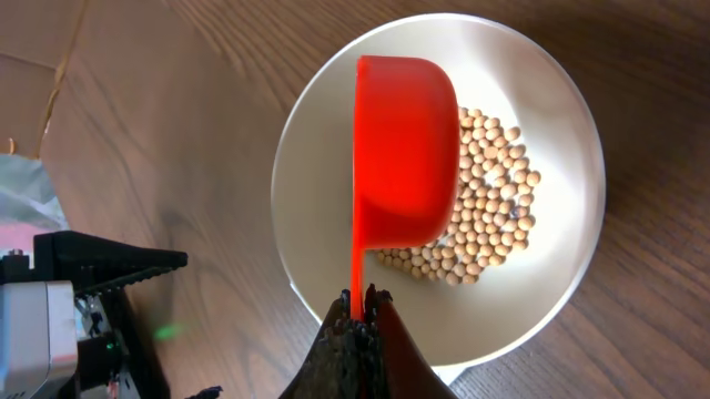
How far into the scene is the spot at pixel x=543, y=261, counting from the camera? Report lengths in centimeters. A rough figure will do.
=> 18 cm or so.
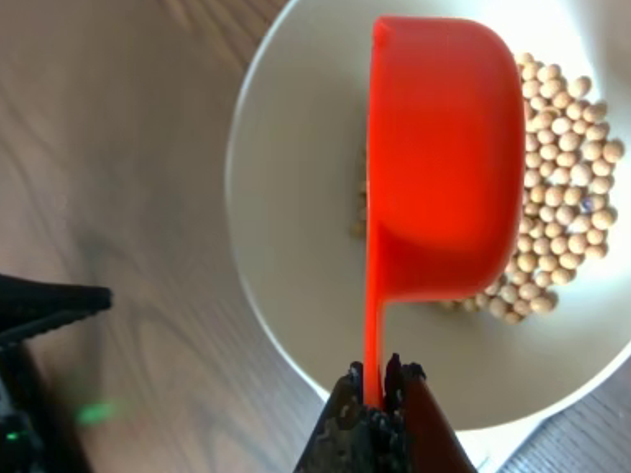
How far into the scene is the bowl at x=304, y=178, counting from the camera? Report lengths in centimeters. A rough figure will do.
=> 24 cm or so.
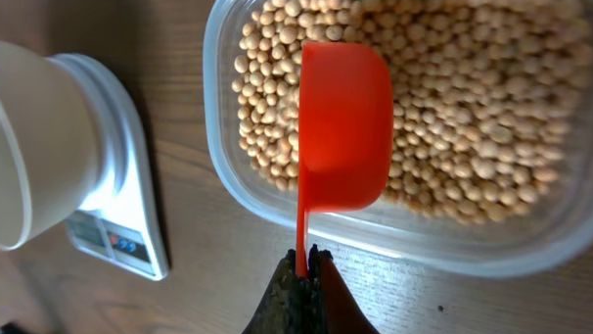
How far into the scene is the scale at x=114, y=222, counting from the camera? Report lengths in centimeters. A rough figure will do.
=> 32 cm or so.
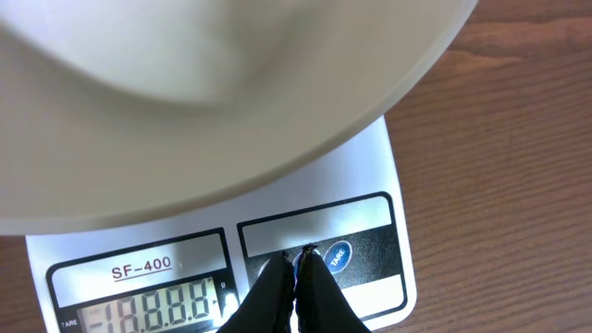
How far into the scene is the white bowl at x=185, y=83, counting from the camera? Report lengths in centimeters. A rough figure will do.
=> 11 cm or so.
